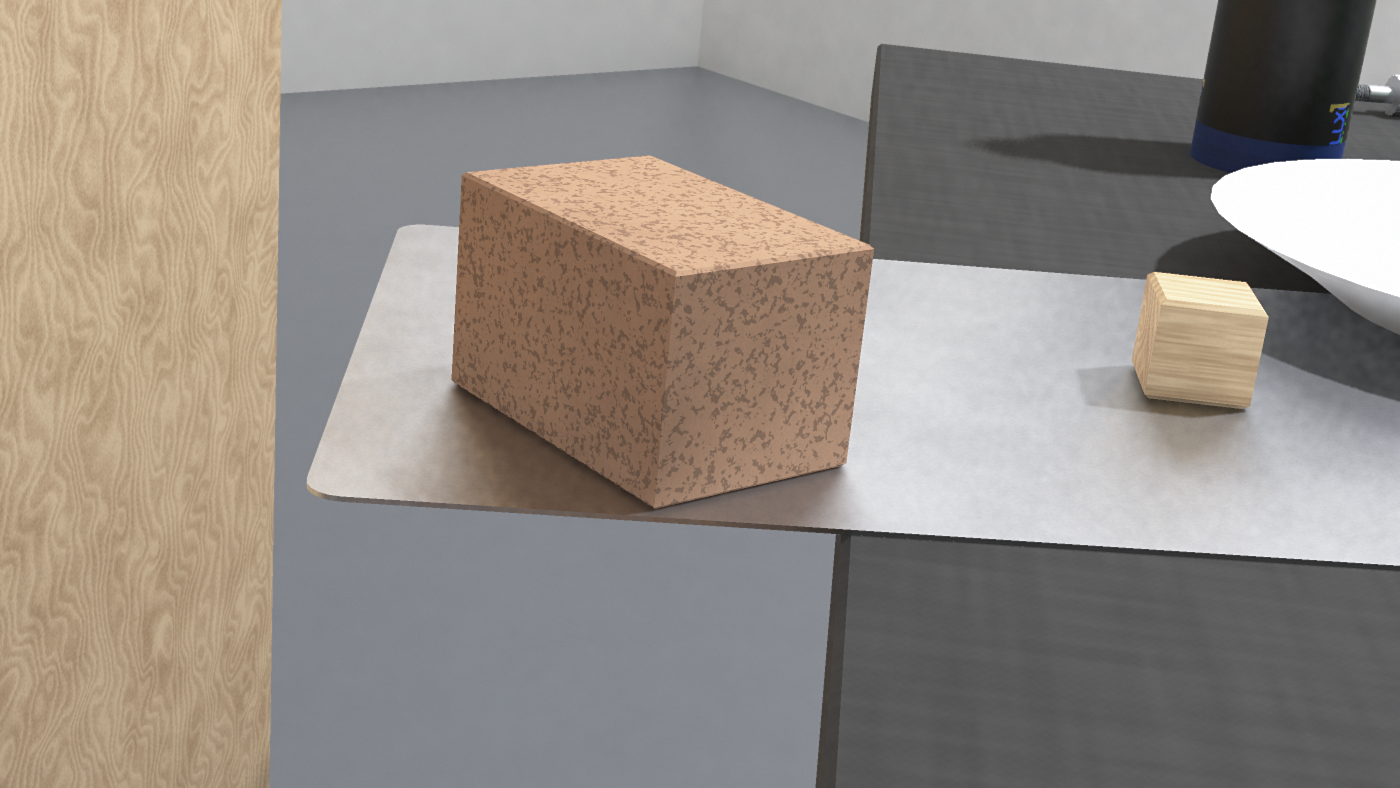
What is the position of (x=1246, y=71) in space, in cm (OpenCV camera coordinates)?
(21.0, -12.4, 73.6)

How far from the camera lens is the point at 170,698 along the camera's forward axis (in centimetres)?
94.4

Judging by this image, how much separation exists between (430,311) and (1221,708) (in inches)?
9.48

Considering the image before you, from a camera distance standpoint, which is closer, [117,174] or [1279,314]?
[1279,314]

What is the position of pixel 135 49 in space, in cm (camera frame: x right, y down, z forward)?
(-23.5, -14.3, 79.5)

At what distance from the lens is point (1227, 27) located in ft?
2.43

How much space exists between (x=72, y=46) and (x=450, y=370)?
35.0 centimetres

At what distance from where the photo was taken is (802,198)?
350.7 cm

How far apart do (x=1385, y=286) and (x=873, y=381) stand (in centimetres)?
20.6

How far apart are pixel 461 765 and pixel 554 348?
125.6cm

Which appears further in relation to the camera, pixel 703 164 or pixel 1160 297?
pixel 703 164

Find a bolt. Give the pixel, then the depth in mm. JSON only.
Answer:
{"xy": [1383, 95], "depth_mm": 888}

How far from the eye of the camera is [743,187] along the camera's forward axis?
354.2cm

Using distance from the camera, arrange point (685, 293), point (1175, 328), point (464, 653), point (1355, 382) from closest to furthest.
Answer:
1. point (685, 293)
2. point (1175, 328)
3. point (1355, 382)
4. point (464, 653)

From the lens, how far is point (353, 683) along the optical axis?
1.73 m

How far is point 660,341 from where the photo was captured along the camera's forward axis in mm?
383

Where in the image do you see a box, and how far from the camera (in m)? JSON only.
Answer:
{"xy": [659, 324], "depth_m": 0.383}

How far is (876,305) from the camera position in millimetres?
540

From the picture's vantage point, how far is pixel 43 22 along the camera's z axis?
70.3 centimetres
